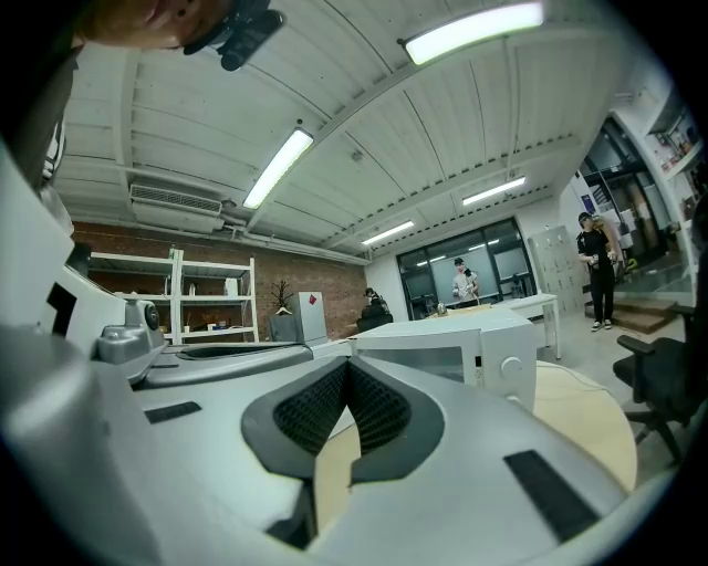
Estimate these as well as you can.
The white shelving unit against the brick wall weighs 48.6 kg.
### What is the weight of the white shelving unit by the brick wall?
48.6 kg

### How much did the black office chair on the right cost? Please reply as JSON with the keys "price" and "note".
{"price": null, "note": "The photo doesn't show what the chair cost, so I can't tell."}

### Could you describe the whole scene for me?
This is a wide fisheye view of an indoor workspace with a white ribbed ceiling, bright strip lights and a brick wall lined with white shelves. A grey and white gripper with dark textured fingers fills the foreground, above a pale round-edged table. Further back there are people standing, a white table, lockers and a black office chair.

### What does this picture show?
It shows a fisheye view past a gripper's dark fingers into a brightly lit workroom with shelves, tables and a few people.

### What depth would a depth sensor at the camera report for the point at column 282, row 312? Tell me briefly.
2.55 meters, roughly.

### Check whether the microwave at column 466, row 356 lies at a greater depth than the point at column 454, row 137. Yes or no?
No

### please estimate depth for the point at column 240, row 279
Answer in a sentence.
The camera is 2.53 meters from the point at column 240, row 279.

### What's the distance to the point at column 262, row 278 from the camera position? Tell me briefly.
Roughly 2.91 meters.

